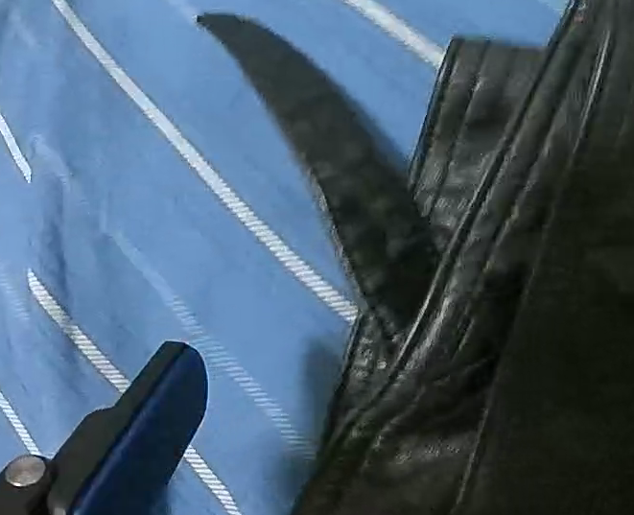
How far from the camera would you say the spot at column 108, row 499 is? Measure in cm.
7.6 cm

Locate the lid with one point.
No lid visible

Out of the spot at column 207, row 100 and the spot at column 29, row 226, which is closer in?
The spot at column 207, row 100

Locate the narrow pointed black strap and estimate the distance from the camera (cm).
column 329, row 139, 14.1 cm

